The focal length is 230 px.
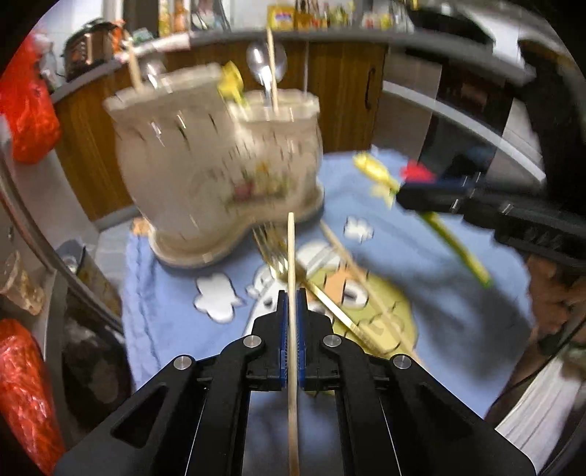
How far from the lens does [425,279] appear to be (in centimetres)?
18.9

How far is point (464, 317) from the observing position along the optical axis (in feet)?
0.520

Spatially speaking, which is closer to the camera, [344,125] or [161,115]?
[161,115]

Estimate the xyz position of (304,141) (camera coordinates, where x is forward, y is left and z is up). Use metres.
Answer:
(0.162, -0.008, 0.078)

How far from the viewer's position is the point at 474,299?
169 millimetres

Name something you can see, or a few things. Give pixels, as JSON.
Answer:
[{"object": "chopstick", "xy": [291, 256]}]

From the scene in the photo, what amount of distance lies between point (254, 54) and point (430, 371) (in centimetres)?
32.8

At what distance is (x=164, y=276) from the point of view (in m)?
0.180

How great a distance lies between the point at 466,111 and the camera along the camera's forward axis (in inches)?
12.90

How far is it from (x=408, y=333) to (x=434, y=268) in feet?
0.265

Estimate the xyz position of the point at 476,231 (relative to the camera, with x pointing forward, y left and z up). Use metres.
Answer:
(0.236, -0.252, 0.016)

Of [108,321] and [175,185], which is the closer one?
[175,185]

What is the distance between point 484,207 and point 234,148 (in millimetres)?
154

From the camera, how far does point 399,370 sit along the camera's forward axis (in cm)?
6.2

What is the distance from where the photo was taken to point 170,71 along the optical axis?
0.582 metres

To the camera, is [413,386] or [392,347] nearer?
[413,386]

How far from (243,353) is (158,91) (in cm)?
12.9

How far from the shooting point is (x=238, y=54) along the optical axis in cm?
65.2
